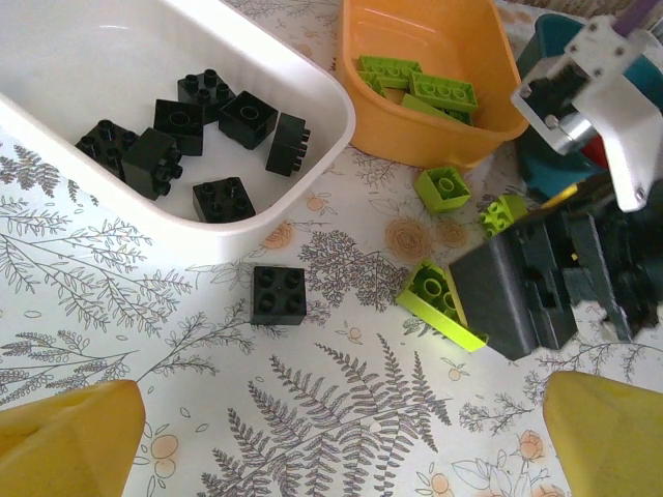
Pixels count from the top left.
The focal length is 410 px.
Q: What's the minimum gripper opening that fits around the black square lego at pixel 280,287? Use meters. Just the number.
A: 0.031
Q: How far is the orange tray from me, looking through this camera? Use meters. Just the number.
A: 0.453
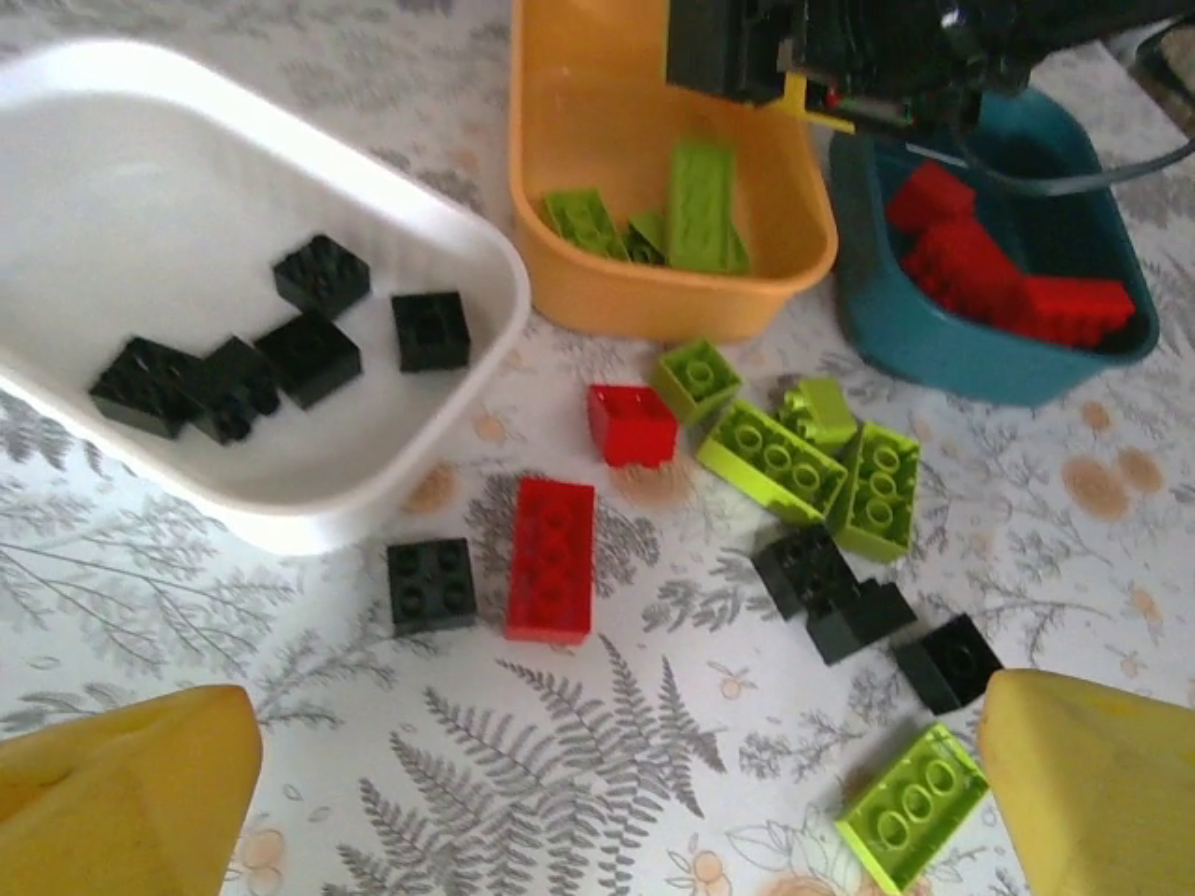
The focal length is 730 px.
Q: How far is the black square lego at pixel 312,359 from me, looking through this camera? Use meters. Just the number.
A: 0.306
